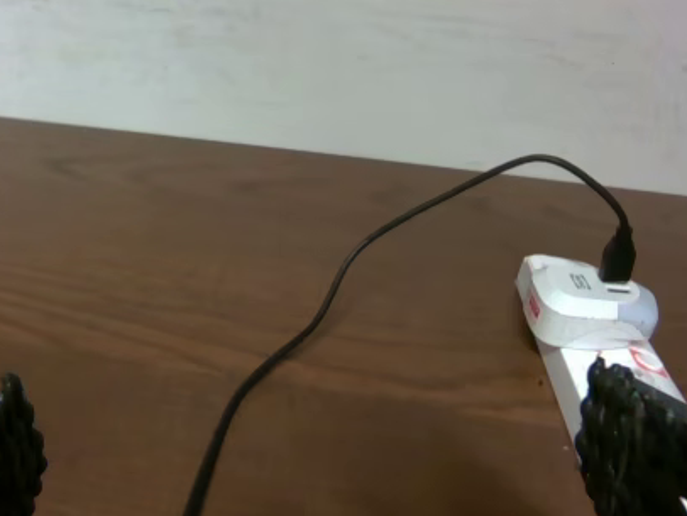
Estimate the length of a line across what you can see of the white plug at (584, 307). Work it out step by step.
Real span ≈ 4.8 cm
Opposite edges: (577, 346), (593, 268)
Span in the image = √((593 - 577)² + (346 - 268)²) = 80 px
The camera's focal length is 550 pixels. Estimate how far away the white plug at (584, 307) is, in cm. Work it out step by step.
Distance = focal length · real span / span in the image = 550 · 4.8 / 80 = 33.0 cm
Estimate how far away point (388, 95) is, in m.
0.582
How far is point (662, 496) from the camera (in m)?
0.071
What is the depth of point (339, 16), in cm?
54.9
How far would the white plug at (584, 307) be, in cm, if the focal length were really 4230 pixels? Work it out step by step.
Distance = focal length · real span / span in the image = 4230 · 4.8 / 80 = 253.8 cm
